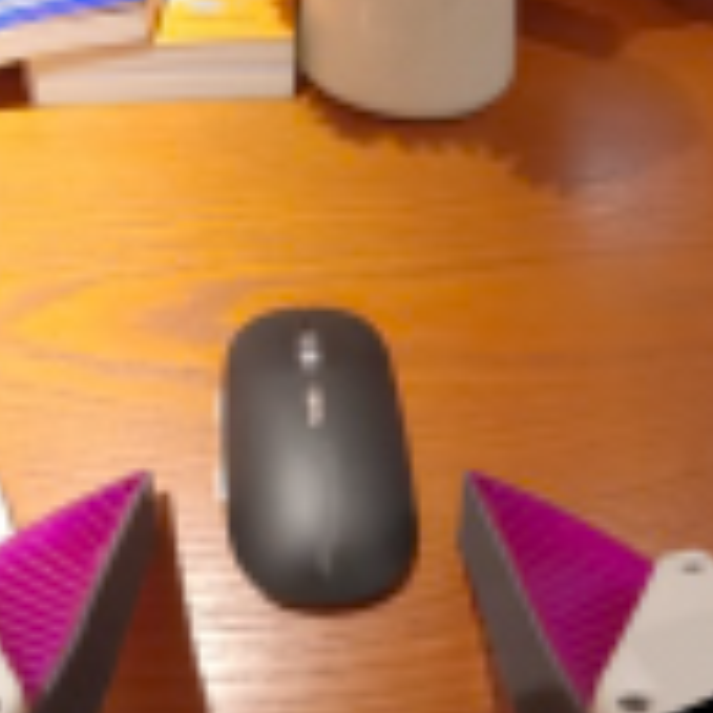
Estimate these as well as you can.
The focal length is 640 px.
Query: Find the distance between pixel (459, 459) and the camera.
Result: About 22.4 centimetres.
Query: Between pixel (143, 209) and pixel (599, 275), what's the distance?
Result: About 21.0 centimetres.
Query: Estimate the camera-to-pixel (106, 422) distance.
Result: About 22.0 centimetres.
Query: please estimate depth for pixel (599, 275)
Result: About 27.5 centimetres.
